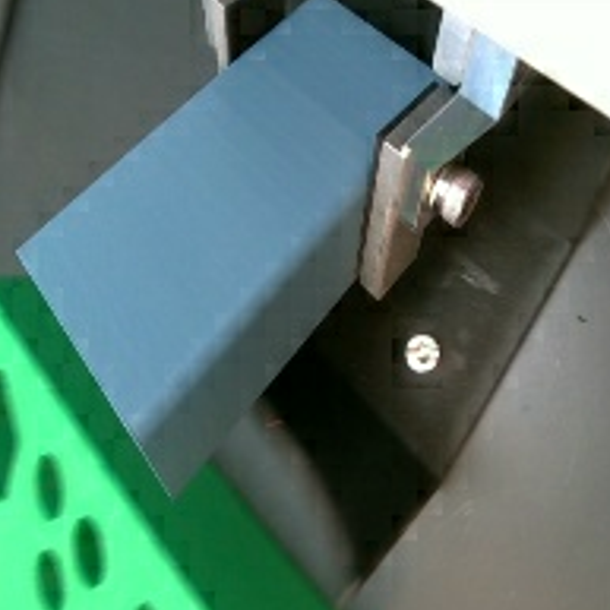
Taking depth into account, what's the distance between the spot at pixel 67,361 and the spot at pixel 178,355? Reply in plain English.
Estimated: 15.2 centimeters.
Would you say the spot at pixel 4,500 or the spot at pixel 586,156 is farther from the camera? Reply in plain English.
The spot at pixel 4,500 is further.
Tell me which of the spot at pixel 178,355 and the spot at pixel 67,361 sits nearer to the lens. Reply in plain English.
It looks like the spot at pixel 178,355 is nearer.
